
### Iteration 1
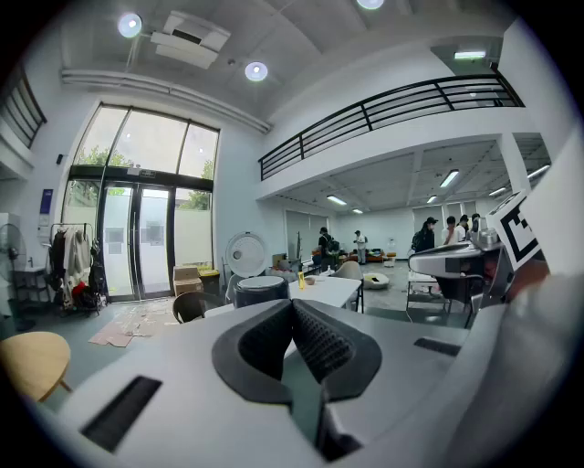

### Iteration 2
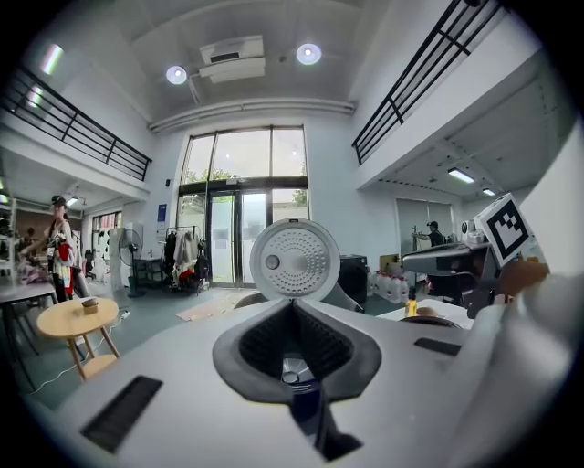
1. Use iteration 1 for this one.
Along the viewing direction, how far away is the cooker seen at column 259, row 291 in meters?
~0.67 m
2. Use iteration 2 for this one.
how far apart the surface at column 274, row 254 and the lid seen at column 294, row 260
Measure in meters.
~0.07 m
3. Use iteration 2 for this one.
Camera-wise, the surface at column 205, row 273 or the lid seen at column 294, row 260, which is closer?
the lid seen at column 294, row 260
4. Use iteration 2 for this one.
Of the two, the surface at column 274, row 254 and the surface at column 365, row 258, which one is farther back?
the surface at column 365, row 258
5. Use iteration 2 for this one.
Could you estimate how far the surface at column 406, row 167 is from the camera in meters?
~3.02 m
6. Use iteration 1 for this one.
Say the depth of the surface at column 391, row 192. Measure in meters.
~5.31 m
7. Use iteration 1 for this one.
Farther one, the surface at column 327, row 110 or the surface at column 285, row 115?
the surface at column 285, row 115
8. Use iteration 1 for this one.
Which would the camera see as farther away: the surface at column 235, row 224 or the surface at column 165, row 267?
the surface at column 235, row 224
